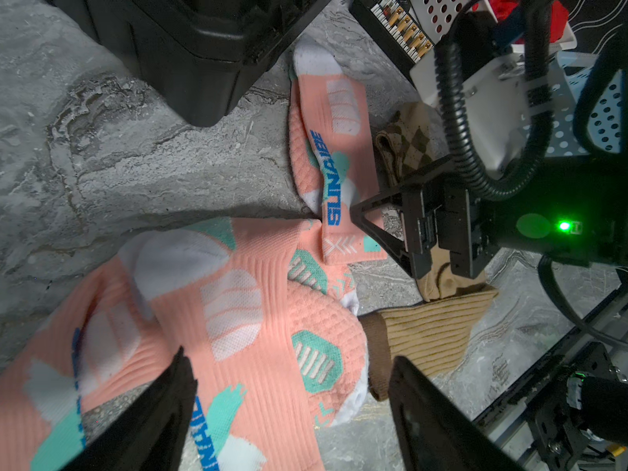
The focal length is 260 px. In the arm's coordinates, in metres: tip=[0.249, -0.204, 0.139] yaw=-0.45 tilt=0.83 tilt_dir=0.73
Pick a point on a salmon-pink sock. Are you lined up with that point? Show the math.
Salmon-pink sock: at (232, 310)
Where the gripper would land if it went straight down: (236, 338)
Error right in the picture: about -0.005 m
Error up in the picture: about 0.019 m
Picture right, in the arm's axes = (cos(yaw), sin(yaw)) = (cos(-0.45), sin(-0.45)) = (0.900, -0.435)
Picture up, in the arm's axes = (-sin(yaw), cos(yaw)) = (0.435, 0.900)
Move = error right * picture right + error up * picture up = -0.005 * (0.900, -0.435) + 0.019 * (0.435, 0.900) = (0.004, 0.019) m
Goal = tip + move = (0.249, -0.204) + (0.004, 0.019) = (0.253, -0.185) m
Distance to move = sqrt(0.004^2 + 0.019^2) = 0.019 m
Lined up (within 0.02 m)? 0.019 < 0.02, so yes
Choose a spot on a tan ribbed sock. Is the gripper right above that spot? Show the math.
Tan ribbed sock: at (432, 327)
Where the gripper would land if it went straight down: (236, 338)
Error right in the picture: about 0.203 m
Error up in the picture: about 0.000 m
Picture right, in the arm's axes = (cos(yaw), sin(yaw)) = (cos(-0.45), sin(-0.45)) = (0.900, -0.435)
Picture up, in the arm's axes = (-sin(yaw), cos(yaw)) = (0.435, 0.900)
Move = error right * picture right + error up * picture up = 0.203 * (0.900, -0.435) + 0.000 * (0.435, 0.900) = (0.183, -0.088) m
Goal = tip + move = (0.249, -0.204) + (0.183, -0.088) = (0.432, -0.292) m
Distance to move = sqrt(0.183^2 + (-0.088)^2) = 0.203 m
Lined up (within 0.02 m)? 0.203 >= 0.02, so no
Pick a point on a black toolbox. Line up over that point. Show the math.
Black toolbox: at (187, 53)
Where the gripper would land if it went straight down: (236, 338)
Error right in the picture: about -0.050 m
Error up in the picture: about 0.145 m
Picture right, in the arm's axes = (cos(yaw), sin(yaw)) = (cos(-0.45), sin(-0.45)) = (0.900, -0.435)
Picture up, in the arm's axes = (-sin(yaw), cos(yaw)) = (0.435, 0.900)
Move = error right * picture right + error up * picture up = -0.050 * (0.900, -0.435) + 0.145 * (0.435, 0.900) = (0.018, 0.152) m
Goal = tip + move = (0.249, -0.204) + (0.018, 0.152) = (0.267, -0.052) m
Distance to move = sqrt(0.018^2 + 0.152^2) = 0.153 m
Lined up before the move (within 0.02 m)? 0.153 >= 0.02, so no
